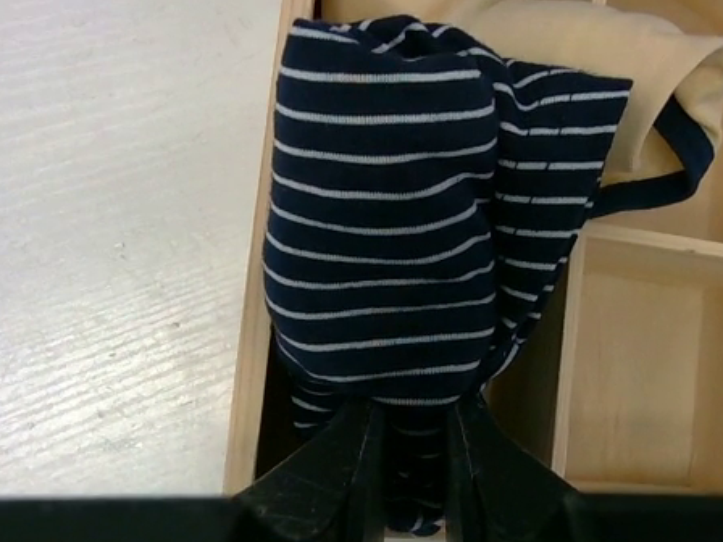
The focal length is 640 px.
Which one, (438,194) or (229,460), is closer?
(438,194)

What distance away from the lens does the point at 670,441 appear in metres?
0.206

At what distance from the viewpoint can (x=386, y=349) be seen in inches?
4.69

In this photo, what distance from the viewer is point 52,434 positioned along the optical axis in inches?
7.35

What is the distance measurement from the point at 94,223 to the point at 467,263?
127 millimetres

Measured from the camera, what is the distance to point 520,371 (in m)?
0.178

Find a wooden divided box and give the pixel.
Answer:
(263,325)

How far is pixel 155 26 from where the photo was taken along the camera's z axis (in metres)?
0.202

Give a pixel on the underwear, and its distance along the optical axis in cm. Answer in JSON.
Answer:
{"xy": [391, 210], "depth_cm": 11.0}

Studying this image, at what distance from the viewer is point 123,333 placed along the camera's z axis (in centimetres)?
19.2

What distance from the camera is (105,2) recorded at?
201 mm

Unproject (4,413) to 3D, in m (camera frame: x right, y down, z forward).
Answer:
(-0.101, 0.041, 0.186)

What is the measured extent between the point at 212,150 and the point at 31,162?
0.051m

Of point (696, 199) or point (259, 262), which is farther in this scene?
point (696, 199)

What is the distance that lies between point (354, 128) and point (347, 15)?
75 millimetres

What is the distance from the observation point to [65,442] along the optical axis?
0.613 ft

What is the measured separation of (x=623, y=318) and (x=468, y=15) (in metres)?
0.115

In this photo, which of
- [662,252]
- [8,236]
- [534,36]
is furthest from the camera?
[8,236]

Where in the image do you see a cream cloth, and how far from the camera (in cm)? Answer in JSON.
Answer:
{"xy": [615, 41], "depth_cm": 12.6}

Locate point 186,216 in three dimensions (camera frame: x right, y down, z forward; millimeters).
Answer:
(-52, -16, 197)
